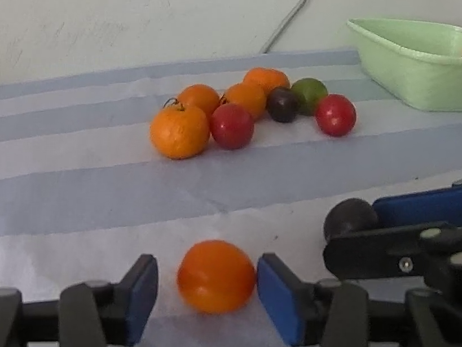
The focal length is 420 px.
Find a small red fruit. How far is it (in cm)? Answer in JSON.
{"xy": [336, 113], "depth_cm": 27.5}
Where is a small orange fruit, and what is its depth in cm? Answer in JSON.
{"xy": [248, 95], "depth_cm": 29.7}
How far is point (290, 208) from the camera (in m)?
0.219
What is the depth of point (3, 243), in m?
0.194
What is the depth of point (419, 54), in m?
0.291
